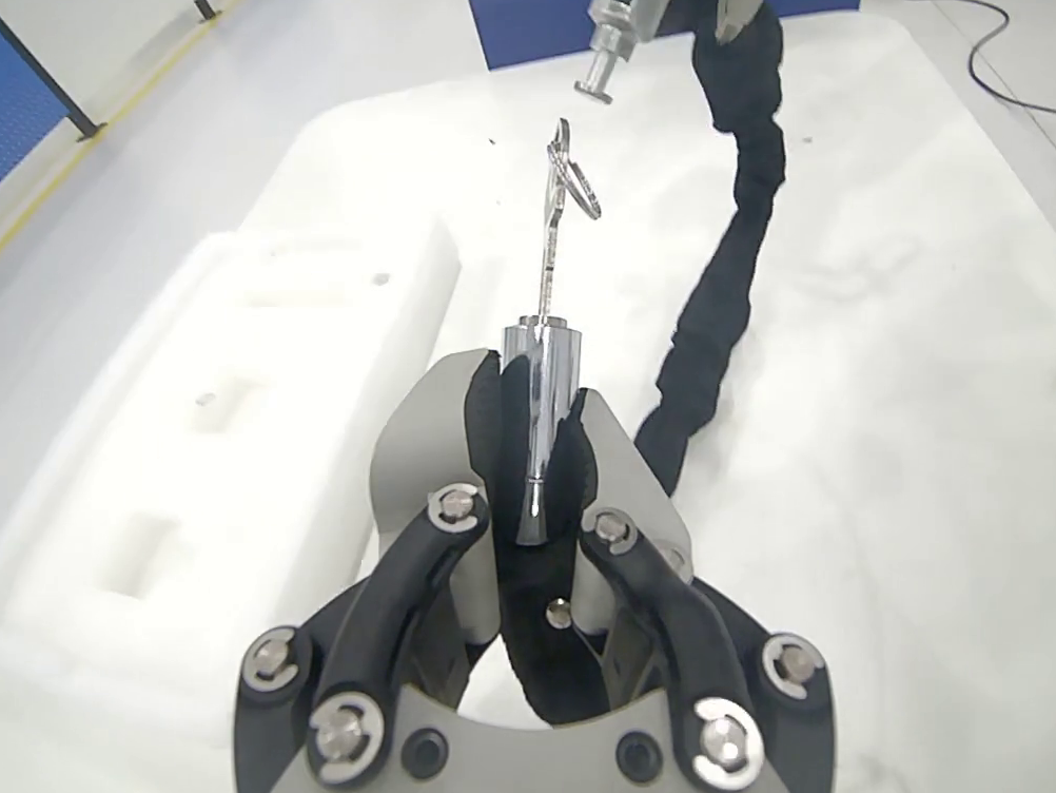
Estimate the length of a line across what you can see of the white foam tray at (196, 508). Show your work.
Physical size ≈ 28.8 cm
Opposite edges: (91, 702), (360, 244)
Apparent size = sqrt((360 - 91)^2 + (702 - 244)^2) = 531 px
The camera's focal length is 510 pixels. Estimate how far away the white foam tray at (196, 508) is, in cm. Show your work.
Depth = focal length * physical size / apparent size = 510 * 28.8 / 531 = 27.7 cm
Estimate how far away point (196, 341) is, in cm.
33.7
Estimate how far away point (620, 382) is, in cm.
27.6
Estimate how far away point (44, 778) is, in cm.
22.3
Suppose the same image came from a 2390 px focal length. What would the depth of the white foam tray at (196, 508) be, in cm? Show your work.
Depth = focal length * physical size / apparent size = 2390 * 28.8 / 531 = 129.6 cm
